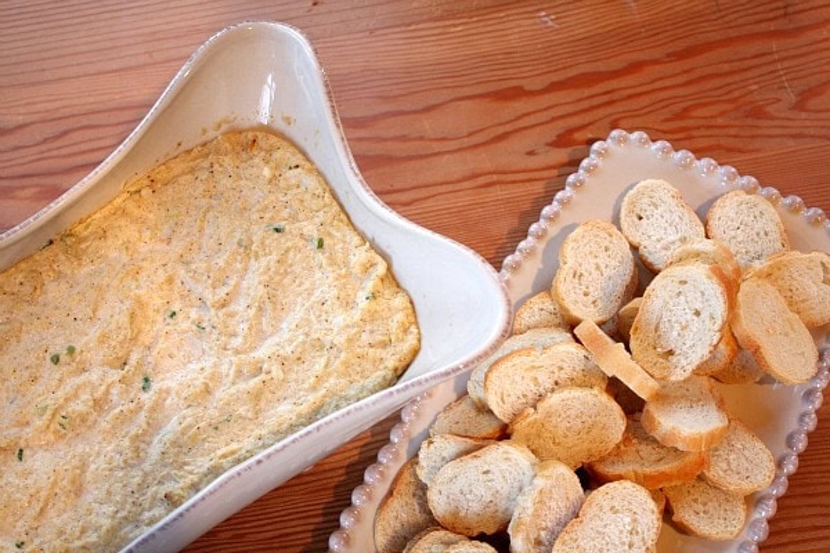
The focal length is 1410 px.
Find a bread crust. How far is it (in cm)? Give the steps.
Location: (648, 461)
Edges: (588, 463), (706, 465)
Apparent span = √((706 − 588)² + (465 − 463)²) = 118 px
True span ≈ 6.2 cm
Depth = focal length × true span / apparent span = 1410 × 6.2 / 118 = 74.1 cm
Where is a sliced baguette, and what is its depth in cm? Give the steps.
Location: (537, 376)
Edges: (484, 393), (592, 360)
Apparent span = √((592 − 484)² + (393 − 360)²) = 113 px
True span ≈ 6.1 cm
Depth = focal length × true span / apparent span = 1410 × 6.1 / 113 = 76.1 cm
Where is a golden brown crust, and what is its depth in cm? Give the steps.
Location: (773, 333)
Edges: (742, 281), (805, 380)
Apparent span = √((805 − 742)² + (380 − 281)²) = 117 px
True span ≈ 6.4 cm
Depth = focal length × true span / apparent span = 1410 × 6.4 / 117 = 77.1 cm
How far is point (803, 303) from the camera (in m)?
0.78
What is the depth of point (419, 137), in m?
0.88
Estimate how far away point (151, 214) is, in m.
0.76
